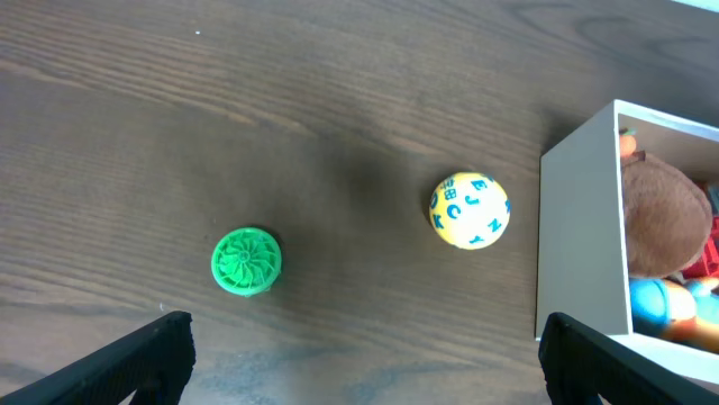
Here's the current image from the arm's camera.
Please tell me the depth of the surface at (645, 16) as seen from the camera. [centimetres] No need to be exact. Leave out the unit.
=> 50
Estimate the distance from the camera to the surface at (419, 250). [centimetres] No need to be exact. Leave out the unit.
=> 33
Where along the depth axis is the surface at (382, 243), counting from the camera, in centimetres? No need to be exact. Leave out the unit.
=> 33
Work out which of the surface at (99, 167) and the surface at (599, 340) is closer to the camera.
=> surface at (599, 340)
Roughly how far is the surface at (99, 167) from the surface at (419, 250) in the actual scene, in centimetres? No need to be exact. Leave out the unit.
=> 29
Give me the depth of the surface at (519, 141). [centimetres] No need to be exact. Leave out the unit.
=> 39
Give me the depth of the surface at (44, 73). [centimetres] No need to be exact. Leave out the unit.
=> 33
